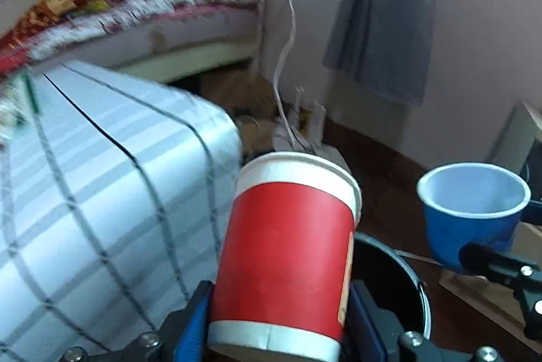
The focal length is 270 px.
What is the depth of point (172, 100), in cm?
19.8
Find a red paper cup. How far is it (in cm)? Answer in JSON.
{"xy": [279, 303], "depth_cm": 8.5}
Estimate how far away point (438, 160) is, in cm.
76.6
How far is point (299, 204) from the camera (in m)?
0.101
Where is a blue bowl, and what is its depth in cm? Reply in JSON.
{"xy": [472, 203], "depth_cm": 16.6}
